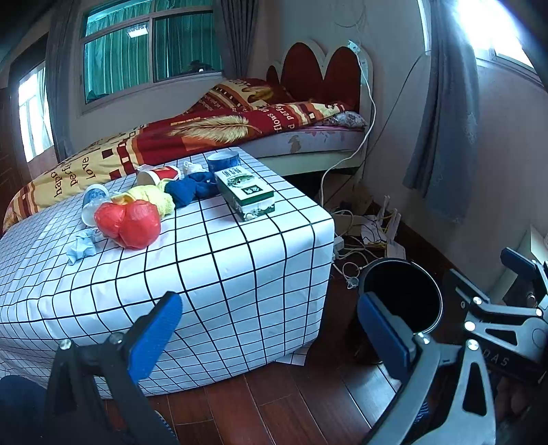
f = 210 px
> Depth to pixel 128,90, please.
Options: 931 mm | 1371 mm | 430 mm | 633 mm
1371 mm
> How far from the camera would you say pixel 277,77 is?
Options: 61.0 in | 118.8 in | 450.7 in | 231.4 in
61.0 in
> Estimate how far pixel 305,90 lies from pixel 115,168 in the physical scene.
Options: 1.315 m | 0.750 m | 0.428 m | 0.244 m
1.315 m
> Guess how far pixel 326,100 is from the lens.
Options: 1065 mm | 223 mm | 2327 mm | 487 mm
1065 mm
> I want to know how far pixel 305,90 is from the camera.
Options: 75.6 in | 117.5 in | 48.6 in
48.6 in
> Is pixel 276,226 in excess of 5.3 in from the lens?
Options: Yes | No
Yes
